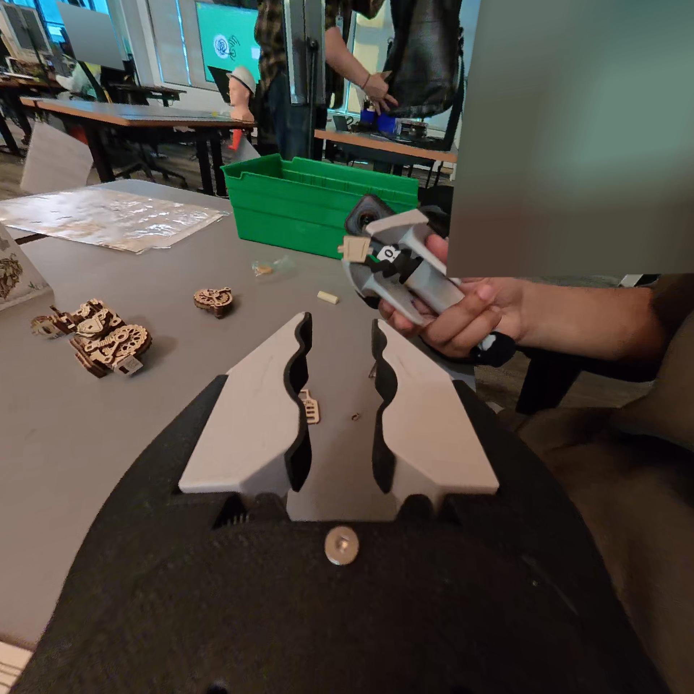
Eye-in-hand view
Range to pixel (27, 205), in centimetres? About 46.7 centimetres from the camera.
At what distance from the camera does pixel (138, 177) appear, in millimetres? Depth: 3146 millimetres.
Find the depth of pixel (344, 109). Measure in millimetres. 3614 millimetres, roughly.
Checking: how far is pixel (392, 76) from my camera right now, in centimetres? Around 143.4 centimetres.
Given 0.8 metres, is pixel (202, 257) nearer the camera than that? Yes
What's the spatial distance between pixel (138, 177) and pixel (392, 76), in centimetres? About 305.0 centimetres, straight-line.
